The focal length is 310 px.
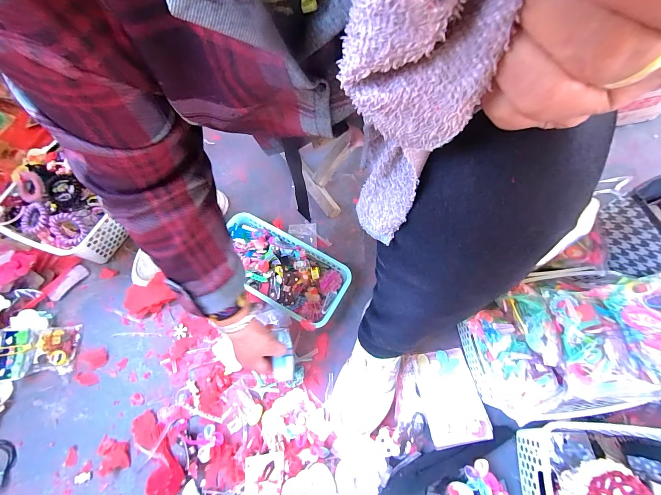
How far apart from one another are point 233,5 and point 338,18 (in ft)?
0.138

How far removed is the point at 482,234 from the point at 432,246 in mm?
33

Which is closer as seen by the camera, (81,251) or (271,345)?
(271,345)

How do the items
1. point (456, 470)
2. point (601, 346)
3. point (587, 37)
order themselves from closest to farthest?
point (587, 37)
point (601, 346)
point (456, 470)

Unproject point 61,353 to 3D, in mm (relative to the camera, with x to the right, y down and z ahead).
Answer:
(-467, 184, 531)

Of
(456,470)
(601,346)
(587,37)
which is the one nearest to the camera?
(587,37)

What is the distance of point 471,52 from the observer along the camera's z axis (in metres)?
0.096

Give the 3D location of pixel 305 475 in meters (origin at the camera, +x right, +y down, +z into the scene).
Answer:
(-0.038, 0.348, 0.467)

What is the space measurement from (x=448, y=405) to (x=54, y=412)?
64.7 centimetres

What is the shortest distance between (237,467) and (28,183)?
60.0cm

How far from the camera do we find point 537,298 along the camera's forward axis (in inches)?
17.59

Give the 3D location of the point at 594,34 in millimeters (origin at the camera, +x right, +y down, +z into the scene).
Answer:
(68, -55, 78)

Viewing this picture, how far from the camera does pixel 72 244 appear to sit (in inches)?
21.22

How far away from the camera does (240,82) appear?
157 mm

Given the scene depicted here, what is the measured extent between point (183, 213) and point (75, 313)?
44.4cm

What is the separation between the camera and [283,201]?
69.0cm

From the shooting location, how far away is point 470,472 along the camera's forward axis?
46.1cm

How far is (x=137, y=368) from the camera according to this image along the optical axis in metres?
0.539

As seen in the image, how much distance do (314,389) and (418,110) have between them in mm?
504

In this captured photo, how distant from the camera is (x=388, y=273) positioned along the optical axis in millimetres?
274

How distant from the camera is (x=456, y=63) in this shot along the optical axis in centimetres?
9.9

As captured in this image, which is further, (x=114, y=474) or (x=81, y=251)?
(x=81, y=251)

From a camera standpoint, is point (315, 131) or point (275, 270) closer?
point (315, 131)
